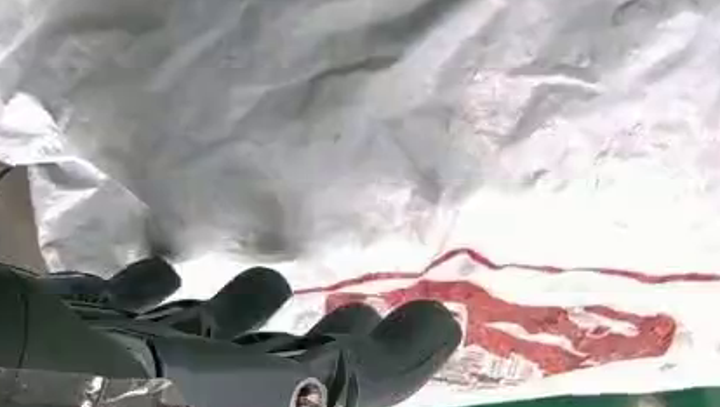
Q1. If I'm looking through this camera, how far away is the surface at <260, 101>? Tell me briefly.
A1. The depth is 11.4 inches.

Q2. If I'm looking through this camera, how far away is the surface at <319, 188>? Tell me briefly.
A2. Depth: 11.6 inches.

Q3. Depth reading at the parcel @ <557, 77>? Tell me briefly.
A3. Roughly 11.6 inches.

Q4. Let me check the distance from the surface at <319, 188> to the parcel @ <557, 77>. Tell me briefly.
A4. 3.9 inches

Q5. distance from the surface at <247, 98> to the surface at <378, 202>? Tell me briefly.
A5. About 2.6 inches apart.

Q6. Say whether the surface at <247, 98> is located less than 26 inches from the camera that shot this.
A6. yes

